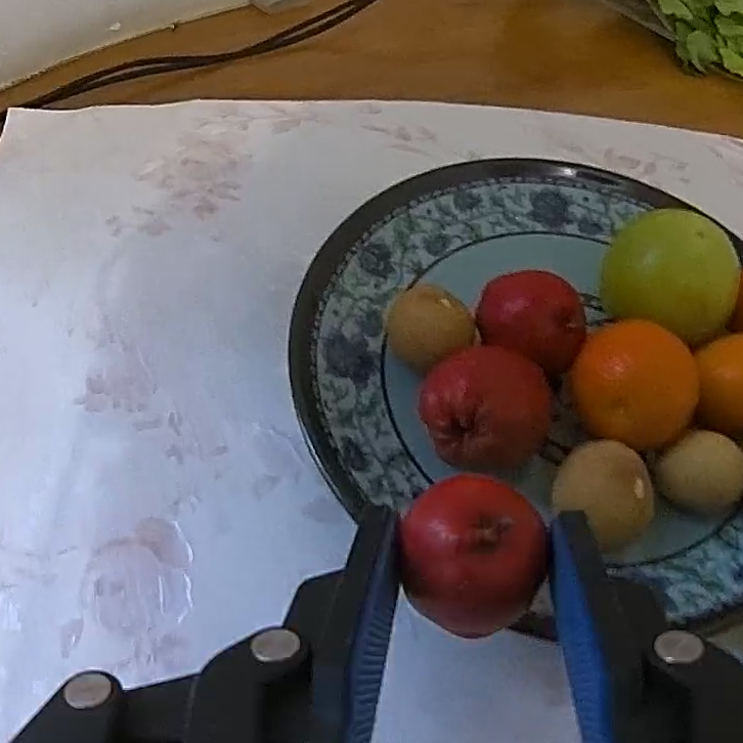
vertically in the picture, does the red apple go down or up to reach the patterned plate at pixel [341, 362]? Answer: Up.
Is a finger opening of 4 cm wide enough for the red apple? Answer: Yes.
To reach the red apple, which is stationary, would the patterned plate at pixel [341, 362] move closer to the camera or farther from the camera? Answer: Closer.
